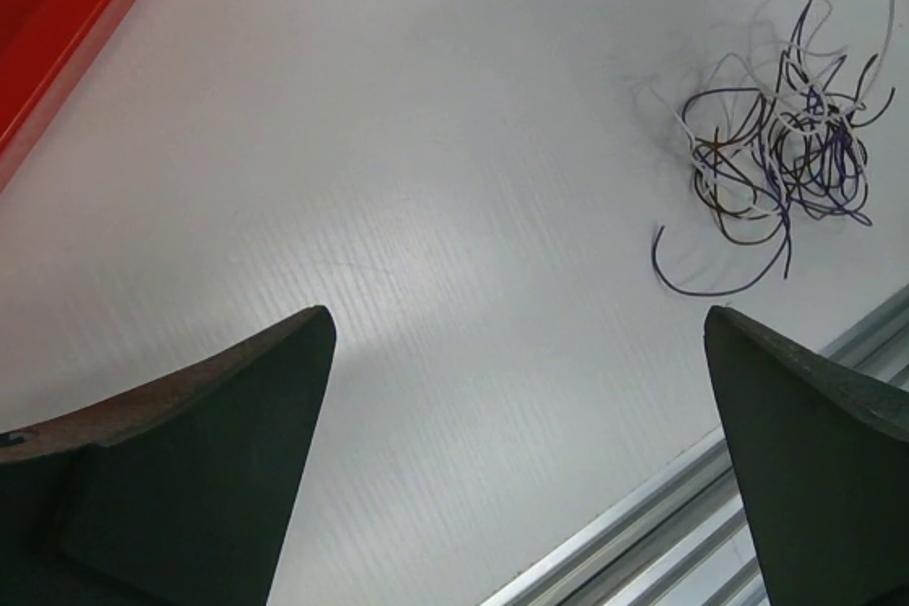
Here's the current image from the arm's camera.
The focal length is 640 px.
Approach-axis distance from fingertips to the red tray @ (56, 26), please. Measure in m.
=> 0.091
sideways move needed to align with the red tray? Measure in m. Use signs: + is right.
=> -0.129
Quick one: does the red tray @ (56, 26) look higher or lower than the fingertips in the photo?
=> higher
